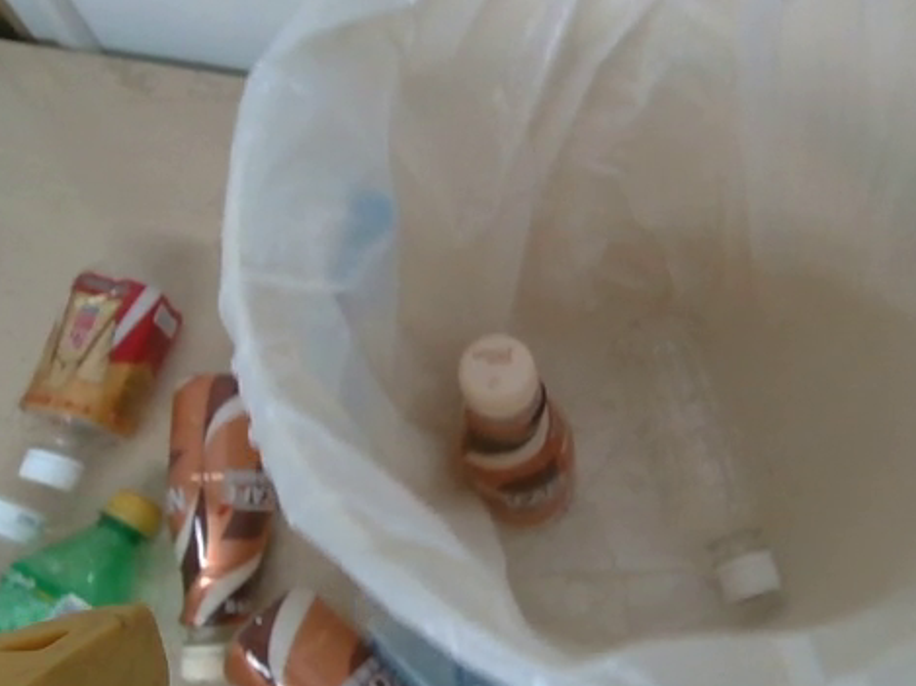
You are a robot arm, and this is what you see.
1. Determine if the white cap at 499,382 sits right or left of the green bottle at 86,571 in the picture.
right
2. To get to the green bottle at 86,571, does the brown-orange bottle at 516,448 need to travel up or down in the frame?
down
3. If the brown-orange bottle at 516,448 were picked up and set down at the green bottle at 86,571, which way would it have moved across the image: left or right?
left
